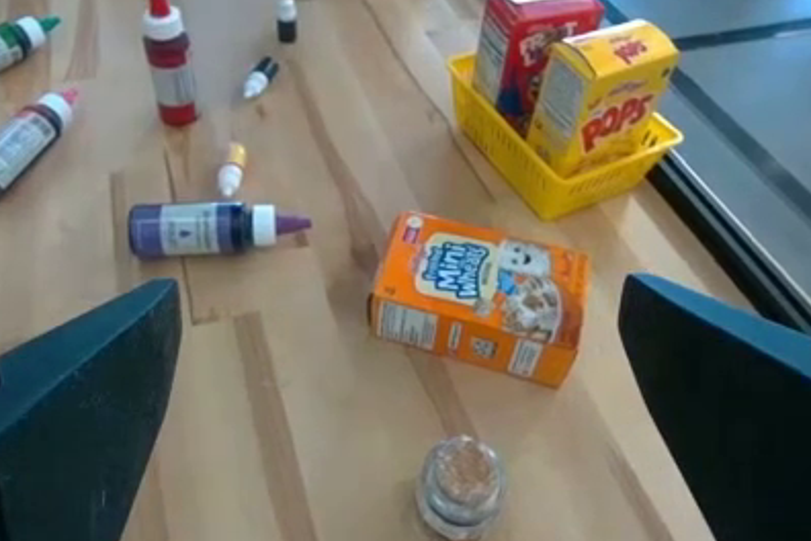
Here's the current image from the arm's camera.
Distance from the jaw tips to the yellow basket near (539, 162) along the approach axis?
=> 34.4 cm forward.
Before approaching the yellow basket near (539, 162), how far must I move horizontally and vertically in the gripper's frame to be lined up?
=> Move the gripper 11.7 cm right and 8.5 cm down.
